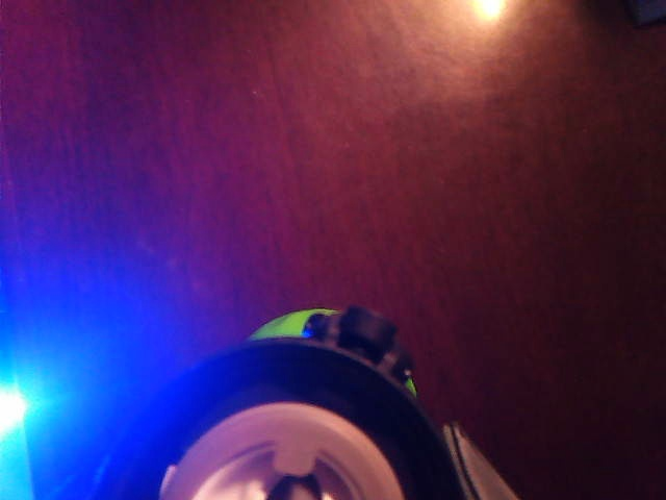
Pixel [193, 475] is 159 millimeters above the table.
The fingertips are 142 millimeters off the table.
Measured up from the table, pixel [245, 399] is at 154 millimeters.
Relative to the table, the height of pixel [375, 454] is 159 millimeters.
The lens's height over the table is 240 millimeters.
